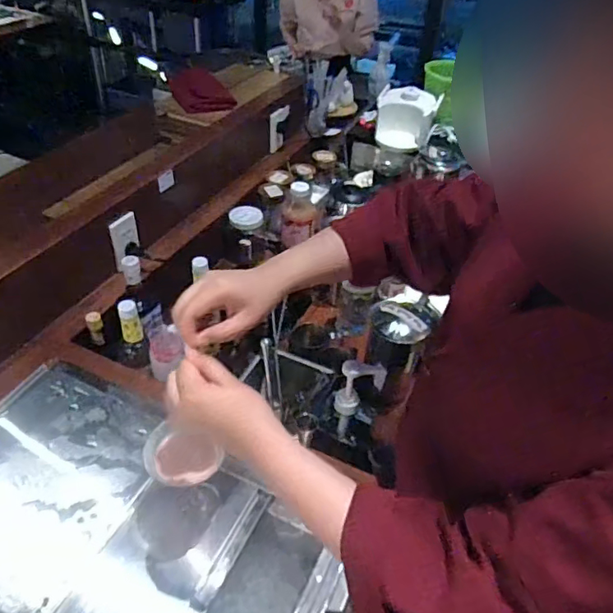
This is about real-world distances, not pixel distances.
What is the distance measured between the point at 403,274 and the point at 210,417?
1.064 ft

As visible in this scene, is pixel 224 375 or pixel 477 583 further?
pixel 224 375

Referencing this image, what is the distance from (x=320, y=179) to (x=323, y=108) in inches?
8.42

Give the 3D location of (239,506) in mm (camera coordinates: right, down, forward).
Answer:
(-100, 298, 772)

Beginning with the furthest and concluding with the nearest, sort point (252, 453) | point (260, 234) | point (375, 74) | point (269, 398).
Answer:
point (375, 74), point (260, 234), point (269, 398), point (252, 453)

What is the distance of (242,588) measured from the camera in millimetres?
816

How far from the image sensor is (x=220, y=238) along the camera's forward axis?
1286 mm

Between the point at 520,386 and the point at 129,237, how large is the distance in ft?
2.82

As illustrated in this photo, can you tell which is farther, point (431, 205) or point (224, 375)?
point (431, 205)

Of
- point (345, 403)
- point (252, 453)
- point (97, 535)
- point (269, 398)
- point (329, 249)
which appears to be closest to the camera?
point (252, 453)

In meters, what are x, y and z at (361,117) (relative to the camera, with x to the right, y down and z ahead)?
(0.181, -0.617, 1.689)

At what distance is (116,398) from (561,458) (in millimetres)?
680

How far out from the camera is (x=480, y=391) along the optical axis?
55.4 centimetres

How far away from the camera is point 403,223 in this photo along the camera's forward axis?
664 mm

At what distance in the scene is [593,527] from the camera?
0.38m

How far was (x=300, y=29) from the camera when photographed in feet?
6.50

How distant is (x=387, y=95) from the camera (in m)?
1.58

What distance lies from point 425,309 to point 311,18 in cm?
141.7

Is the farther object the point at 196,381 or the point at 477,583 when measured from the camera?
the point at 196,381

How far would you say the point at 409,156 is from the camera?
5.142ft

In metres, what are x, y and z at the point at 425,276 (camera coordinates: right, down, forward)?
(0.154, -0.039, 0.672)

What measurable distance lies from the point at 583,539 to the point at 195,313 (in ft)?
1.26

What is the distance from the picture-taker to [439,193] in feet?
2.16
